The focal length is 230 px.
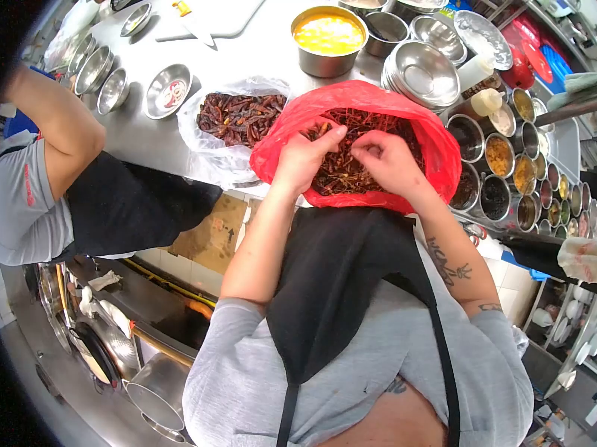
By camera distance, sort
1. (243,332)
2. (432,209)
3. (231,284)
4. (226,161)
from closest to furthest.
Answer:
(243,332)
(432,209)
(231,284)
(226,161)

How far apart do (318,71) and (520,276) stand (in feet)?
6.763

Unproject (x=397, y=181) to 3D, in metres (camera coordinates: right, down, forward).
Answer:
(0.142, -0.062, 0.308)

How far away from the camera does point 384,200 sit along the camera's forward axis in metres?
0.373

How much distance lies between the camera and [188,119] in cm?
43.5

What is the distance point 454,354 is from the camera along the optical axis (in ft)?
0.525

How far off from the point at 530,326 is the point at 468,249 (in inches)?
79.37

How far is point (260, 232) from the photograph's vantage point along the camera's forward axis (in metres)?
0.346

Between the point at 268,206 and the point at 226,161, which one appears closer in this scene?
the point at 268,206

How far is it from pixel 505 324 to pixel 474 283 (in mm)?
90

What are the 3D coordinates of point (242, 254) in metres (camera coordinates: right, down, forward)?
(-0.089, 0.049, 0.355)

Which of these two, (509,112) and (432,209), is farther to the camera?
(509,112)

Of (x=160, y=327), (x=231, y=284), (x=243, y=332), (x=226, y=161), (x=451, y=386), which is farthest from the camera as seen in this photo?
(x=160, y=327)

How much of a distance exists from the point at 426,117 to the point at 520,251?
1.816 feet

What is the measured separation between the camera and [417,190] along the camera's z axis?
300 mm

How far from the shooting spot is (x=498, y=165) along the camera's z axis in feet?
1.348

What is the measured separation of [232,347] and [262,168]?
26.0 centimetres

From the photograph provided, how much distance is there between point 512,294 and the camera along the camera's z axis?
1.327m

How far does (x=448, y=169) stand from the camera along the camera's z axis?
12.71 inches

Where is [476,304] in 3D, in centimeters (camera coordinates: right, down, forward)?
(26.7, 12.9, 25.7)

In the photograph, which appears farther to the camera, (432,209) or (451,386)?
(432,209)

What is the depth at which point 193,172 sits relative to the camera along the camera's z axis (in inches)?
21.29

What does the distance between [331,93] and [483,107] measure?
34.2 centimetres
